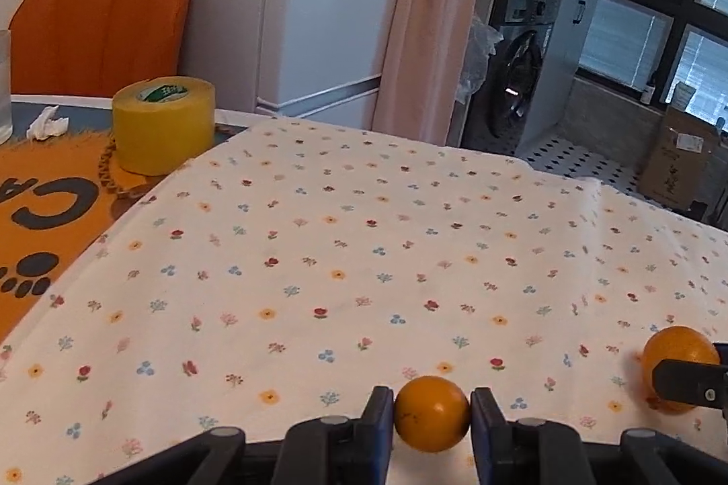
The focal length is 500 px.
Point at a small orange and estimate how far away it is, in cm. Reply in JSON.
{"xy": [430, 406], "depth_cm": 13.9}
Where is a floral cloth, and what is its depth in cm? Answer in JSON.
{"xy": [303, 267], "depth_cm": 26.5}
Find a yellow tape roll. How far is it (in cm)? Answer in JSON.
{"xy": [165, 118], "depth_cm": 29.6}
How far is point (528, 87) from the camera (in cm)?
189.1
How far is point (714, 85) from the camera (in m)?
2.270
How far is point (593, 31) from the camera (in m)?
2.447
